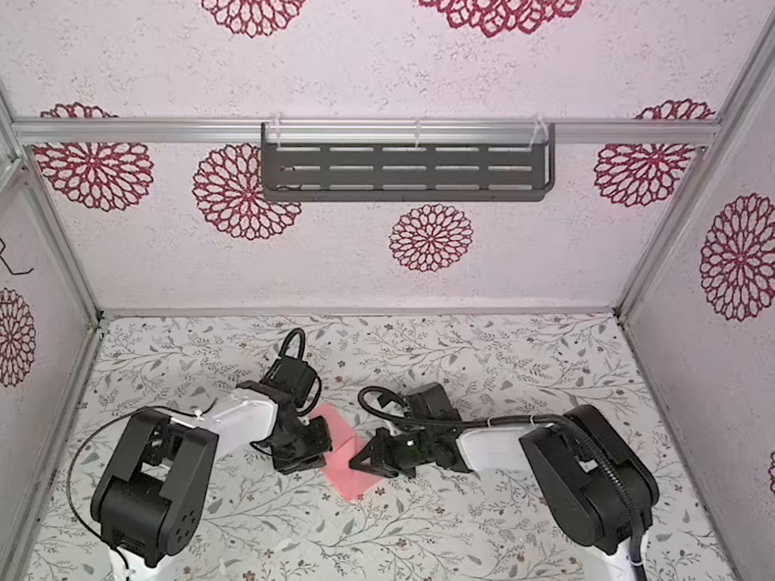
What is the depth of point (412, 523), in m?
0.93
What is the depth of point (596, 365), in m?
1.16
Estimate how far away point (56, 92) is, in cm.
91.2
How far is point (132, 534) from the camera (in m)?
0.55
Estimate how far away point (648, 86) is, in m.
0.91
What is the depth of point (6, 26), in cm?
83.5
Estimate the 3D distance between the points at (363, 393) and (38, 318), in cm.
63.8
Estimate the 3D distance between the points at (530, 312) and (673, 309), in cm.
27.9
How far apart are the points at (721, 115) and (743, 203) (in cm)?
15.1
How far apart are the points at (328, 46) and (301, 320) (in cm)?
53.3
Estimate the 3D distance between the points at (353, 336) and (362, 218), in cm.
24.4
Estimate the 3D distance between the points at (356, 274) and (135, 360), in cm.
49.8
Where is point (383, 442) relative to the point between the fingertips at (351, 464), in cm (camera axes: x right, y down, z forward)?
4.9, -5.0, -8.3
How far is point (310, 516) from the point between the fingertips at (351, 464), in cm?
12.0
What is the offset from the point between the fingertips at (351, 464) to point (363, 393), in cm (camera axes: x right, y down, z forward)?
1.7, -13.0, -8.5
